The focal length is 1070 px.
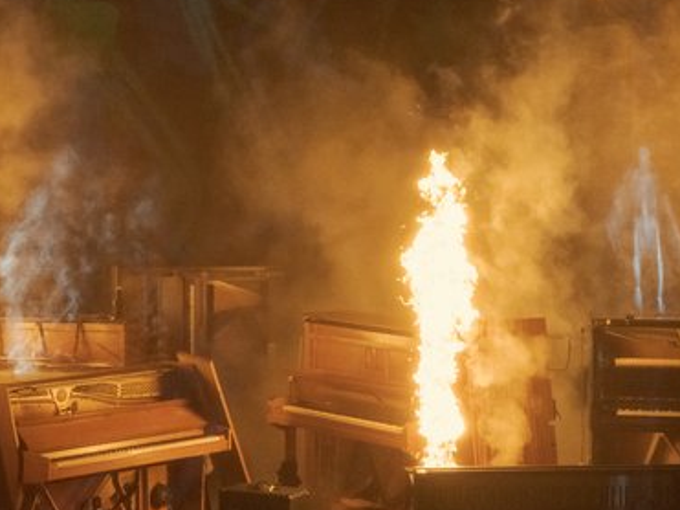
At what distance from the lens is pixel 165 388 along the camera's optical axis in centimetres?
816

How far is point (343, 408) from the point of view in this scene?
8.29 meters

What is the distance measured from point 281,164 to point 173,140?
1531 millimetres

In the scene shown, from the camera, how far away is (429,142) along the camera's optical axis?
12751 mm

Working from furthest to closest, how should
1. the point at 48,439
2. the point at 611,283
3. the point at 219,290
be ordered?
the point at 611,283 > the point at 219,290 > the point at 48,439

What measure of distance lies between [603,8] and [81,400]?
24.8ft

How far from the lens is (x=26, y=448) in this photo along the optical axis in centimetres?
699

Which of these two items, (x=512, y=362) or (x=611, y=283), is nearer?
(x=512, y=362)

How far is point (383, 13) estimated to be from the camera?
13369mm

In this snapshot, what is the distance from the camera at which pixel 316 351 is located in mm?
8828

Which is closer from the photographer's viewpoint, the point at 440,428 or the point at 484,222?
the point at 440,428

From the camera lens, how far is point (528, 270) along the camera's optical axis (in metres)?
11.9

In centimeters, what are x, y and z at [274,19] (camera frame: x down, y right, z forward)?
(-303, -85, 1366)

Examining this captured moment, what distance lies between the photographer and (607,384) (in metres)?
7.79

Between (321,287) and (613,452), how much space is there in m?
5.59

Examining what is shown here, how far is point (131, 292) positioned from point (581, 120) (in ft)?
17.7

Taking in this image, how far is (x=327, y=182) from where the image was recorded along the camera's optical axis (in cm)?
1325

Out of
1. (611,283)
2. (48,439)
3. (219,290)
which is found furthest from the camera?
(611,283)

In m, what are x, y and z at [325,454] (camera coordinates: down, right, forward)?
(1.65, -0.12, 8.96)

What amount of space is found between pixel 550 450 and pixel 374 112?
19.6ft

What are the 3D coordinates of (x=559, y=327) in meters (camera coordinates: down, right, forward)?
(0.78, 2.37, 11.66)

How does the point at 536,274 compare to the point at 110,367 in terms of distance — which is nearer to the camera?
the point at 110,367

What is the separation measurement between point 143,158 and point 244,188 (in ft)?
4.62
